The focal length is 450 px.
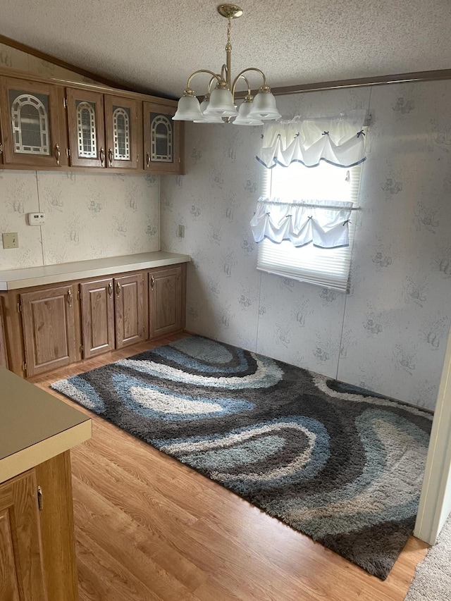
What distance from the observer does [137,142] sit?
12.8 ft

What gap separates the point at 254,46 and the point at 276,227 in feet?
4.45

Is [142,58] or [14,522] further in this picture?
[142,58]

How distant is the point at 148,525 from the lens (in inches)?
83.0

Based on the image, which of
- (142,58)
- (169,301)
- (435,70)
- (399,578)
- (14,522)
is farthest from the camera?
(169,301)

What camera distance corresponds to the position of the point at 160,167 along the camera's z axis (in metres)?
4.13

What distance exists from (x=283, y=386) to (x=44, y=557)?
243 cm

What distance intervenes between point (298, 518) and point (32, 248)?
284 cm

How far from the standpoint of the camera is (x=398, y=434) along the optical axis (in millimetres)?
2908

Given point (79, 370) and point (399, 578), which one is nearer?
point (399, 578)

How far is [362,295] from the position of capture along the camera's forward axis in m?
3.40

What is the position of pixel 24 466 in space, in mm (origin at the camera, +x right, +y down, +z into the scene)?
(-522, 432, 1163)

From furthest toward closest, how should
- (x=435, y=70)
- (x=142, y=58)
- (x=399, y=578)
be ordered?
1. (x=142, y=58)
2. (x=435, y=70)
3. (x=399, y=578)

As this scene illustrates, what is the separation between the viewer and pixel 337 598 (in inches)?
69.6

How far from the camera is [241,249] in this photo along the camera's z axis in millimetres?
4086

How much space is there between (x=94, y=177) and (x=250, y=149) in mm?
1408

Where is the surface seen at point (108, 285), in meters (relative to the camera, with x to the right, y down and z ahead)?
(-1.00, -0.13, 3.82)

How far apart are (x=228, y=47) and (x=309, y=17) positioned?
584mm

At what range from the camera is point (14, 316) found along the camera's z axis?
3.24m

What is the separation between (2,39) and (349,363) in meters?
3.52

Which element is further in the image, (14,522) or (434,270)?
(434,270)

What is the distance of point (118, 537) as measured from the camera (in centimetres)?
204

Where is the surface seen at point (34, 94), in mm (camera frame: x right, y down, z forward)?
(-1347, -1454, 3154)
